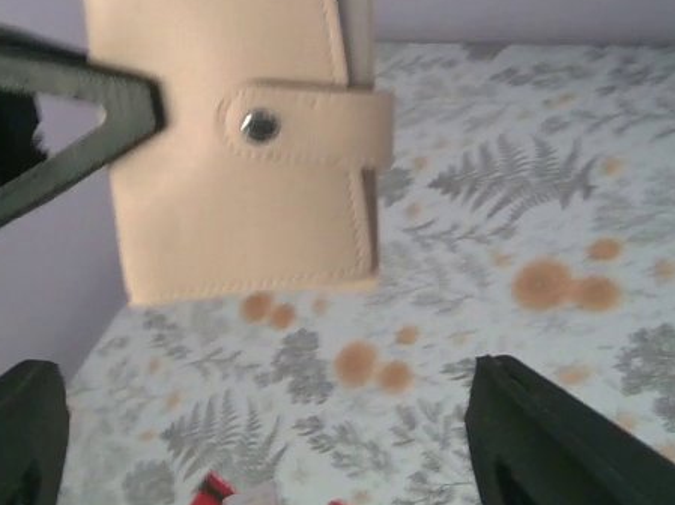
Is the closest approach of the TCP's axis to the card holder seen at (242, 191) within 40 mm? Yes
How far vertically does the small metal snap seen at (260, 123) sit from the gripper's forward line, in the gripper's own frame (mm)? A rough figure will do. Leave out the unit. Count down as positive. -5
Distance from the jaw tips to the small metal snap seen at (260, 123) along the approach axis (mm)? A rough figure will do. Leave out the unit. 94
Forward gap along the gripper's axis between gripper tips and the card holder seen at (242, 191) (mm)? A rough figure will do. Leave out the unit. 91
L/R offset to the small metal snap seen at (260, 123) from the tips (mm)? A rough figure will do. Leave out the unit. Positive means right. -5
